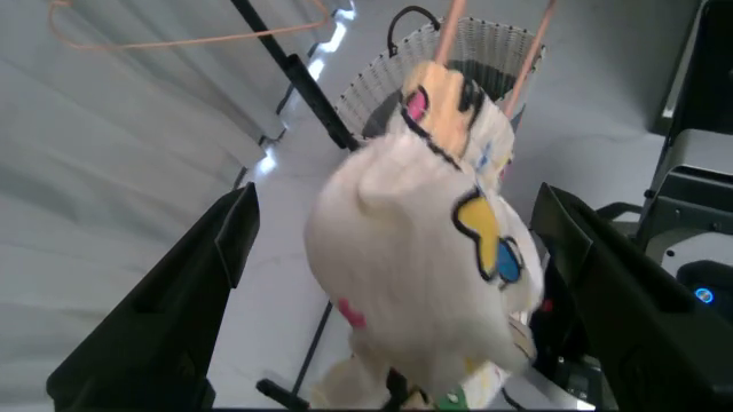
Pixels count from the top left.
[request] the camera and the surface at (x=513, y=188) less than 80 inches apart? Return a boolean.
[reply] True
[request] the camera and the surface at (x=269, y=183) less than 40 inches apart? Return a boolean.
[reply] False
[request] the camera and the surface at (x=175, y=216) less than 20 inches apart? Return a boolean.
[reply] False
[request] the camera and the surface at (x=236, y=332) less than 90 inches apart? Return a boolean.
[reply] True
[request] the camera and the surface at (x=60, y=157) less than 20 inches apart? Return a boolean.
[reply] False
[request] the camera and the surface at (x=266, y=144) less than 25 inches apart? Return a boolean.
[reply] False
